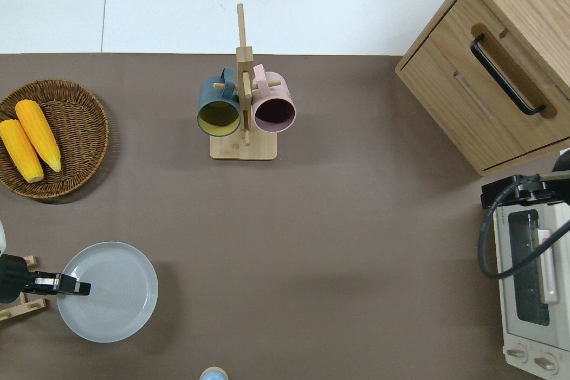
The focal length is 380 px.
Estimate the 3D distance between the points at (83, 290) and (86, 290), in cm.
0.6
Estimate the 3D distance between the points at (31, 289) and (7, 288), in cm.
4.8
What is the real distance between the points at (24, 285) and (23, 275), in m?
0.015
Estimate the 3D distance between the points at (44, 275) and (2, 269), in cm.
6.1
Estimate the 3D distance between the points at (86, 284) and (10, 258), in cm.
14.4
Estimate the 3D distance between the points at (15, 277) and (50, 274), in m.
0.067
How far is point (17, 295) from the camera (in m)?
0.578
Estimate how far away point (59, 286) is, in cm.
60.1
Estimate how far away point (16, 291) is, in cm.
57.5
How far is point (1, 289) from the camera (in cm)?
55.8
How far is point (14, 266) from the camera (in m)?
0.576
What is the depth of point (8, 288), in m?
0.564
